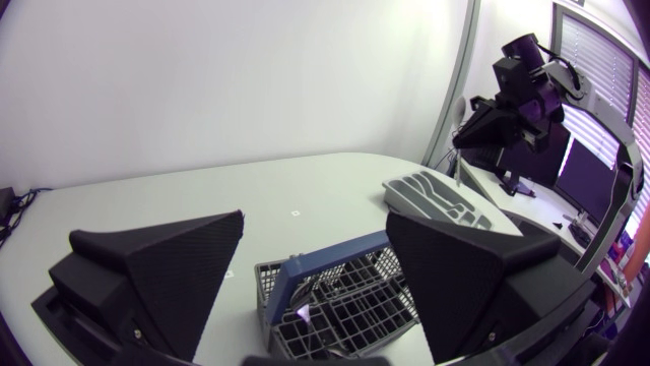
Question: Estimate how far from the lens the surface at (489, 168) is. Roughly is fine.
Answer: 121 cm.

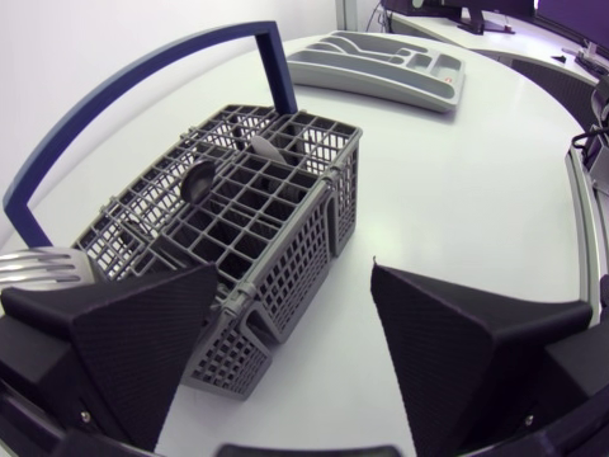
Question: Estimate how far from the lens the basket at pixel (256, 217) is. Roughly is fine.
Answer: 17 cm.

